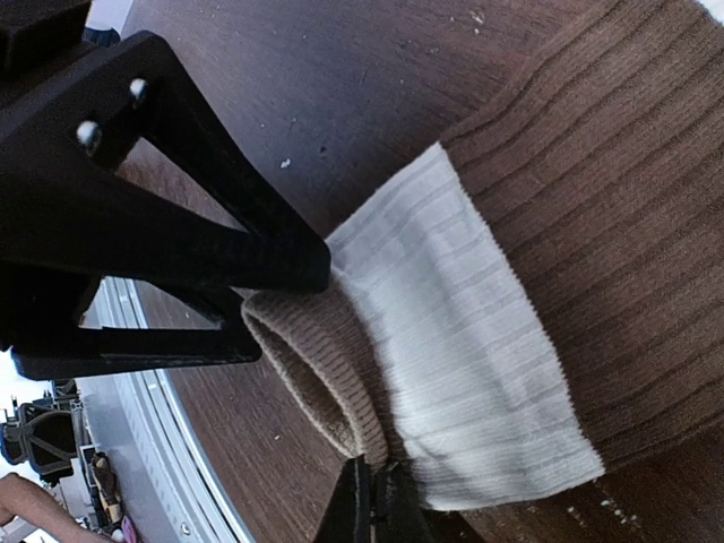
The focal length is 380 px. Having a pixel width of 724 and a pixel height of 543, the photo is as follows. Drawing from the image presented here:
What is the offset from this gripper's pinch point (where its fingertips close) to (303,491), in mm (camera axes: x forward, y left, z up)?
(29, 25, -26)

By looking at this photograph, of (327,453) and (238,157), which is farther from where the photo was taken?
(327,453)

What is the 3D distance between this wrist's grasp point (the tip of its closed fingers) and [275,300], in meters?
0.053

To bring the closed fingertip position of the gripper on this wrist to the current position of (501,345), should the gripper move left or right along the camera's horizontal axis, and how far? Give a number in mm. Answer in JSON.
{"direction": "right", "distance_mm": 25}

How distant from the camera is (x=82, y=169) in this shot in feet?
0.160

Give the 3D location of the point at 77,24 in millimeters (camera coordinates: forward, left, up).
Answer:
(61, 71, 60)

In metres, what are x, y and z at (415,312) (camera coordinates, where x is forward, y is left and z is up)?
(0.085, -0.011, -0.010)

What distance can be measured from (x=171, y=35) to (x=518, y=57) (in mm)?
270

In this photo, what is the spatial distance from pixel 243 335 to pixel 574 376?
9.1cm

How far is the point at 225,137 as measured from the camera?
8.2cm

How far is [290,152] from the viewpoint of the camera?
12.2 cm

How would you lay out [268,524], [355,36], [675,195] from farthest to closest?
1. [268,524]
2. [355,36]
3. [675,195]

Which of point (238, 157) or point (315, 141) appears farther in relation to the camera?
point (315, 141)

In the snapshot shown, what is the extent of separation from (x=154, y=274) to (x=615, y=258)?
8.5cm

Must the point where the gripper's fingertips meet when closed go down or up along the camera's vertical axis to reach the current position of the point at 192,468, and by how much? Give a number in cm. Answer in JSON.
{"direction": "down", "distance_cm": 6.3}

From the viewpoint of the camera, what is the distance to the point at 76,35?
6.4cm

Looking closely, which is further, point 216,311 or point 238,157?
point 216,311

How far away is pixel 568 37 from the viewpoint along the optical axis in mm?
63

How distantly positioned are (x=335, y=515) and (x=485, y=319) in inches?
1.96

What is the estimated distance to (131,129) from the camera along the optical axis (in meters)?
0.073

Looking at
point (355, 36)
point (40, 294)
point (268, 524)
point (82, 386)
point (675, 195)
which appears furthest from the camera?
point (82, 386)

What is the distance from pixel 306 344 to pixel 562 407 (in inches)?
2.31

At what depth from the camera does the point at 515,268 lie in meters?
0.074

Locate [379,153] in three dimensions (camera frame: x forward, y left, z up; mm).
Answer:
(98, -3, 30)

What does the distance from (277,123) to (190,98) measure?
52mm

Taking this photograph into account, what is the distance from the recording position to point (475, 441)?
0.244 ft

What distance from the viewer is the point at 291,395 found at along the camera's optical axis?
12.3 cm
